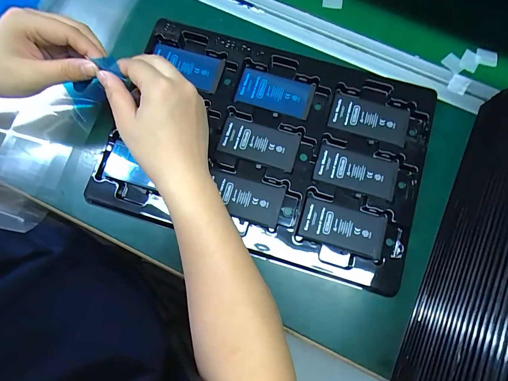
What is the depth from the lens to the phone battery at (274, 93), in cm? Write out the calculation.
Edges: (239, 83), (311, 102)
Physical size parallel to the image plane ≈ 8.5 cm
Apparent size = √((311 − 239)² + (102 − 83)²) = 74 px
Focal length ≈ 300 px
Depth = focal length × physical size ÷ apparent size = 300 × 8.5 ÷ 74 = 34.5 cm
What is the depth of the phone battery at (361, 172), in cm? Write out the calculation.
Edges: (316, 161), (396, 182)
Physical size parallel to the image plane ≈ 8.8 cm
Apparent size = √((396 − 316)² + (182 − 161)²) = 83 px
Depth = focal length × physical size ÷ apparent size = 300 × 8.8 ÷ 83 = 31.8 cm
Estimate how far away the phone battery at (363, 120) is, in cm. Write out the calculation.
Edges: (331, 109), (407, 130)
Physical size parallel to the image plane ≈ 8.7 cm
Apparent size = √((407 − 331)² + (130 − 109)²) = 79 px
Depth = focal length × physical size ÷ apparent size = 300 × 8.7 ÷ 79 = 33.0 cm
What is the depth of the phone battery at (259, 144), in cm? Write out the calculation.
Edges: (222, 132), (296, 154)
Physical size parallel to the image plane ≈ 8.5 cm
Apparent size = √((296 − 222)² + (154 − 132)²) = 77 px
Depth = focal length × physical size ÷ apparent size = 300 × 8.5 ÷ 77 = 33.1 cm
